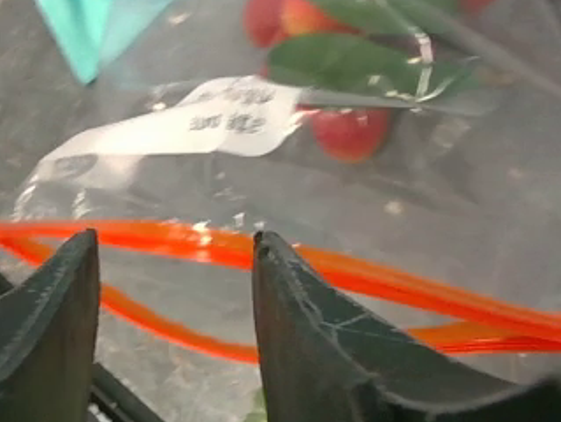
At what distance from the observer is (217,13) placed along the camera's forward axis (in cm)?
41.0

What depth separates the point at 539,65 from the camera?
32.5 cm

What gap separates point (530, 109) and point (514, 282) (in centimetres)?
7.8

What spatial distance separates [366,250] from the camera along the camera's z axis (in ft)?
1.104

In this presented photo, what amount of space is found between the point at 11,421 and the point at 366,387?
0.036 metres

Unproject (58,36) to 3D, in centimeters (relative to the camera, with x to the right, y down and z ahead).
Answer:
(-15.2, -12.1, 45.2)

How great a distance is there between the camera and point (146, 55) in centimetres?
42.6

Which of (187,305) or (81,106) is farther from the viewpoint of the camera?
(81,106)

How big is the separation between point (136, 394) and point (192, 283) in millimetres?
66

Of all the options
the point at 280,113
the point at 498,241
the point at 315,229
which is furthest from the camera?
the point at 315,229

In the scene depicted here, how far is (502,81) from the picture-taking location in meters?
0.329

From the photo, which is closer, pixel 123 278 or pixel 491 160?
pixel 491 160

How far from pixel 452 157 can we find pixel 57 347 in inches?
10.46

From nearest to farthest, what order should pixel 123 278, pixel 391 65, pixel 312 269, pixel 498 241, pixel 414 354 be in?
pixel 414 354 → pixel 312 269 → pixel 391 65 → pixel 498 241 → pixel 123 278

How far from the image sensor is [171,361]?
14.33 inches

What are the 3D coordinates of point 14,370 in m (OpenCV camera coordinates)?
(-0.030, 0.018, 0.075)

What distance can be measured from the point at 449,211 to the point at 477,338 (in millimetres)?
117

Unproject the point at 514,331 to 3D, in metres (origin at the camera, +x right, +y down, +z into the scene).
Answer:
(0.066, 0.034, 0.209)

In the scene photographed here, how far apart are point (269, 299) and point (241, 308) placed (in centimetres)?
24.0

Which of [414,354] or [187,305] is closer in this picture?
[414,354]

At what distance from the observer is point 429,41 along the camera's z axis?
274 millimetres

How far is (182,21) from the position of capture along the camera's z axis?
421 mm

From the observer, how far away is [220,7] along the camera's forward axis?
41.0 centimetres
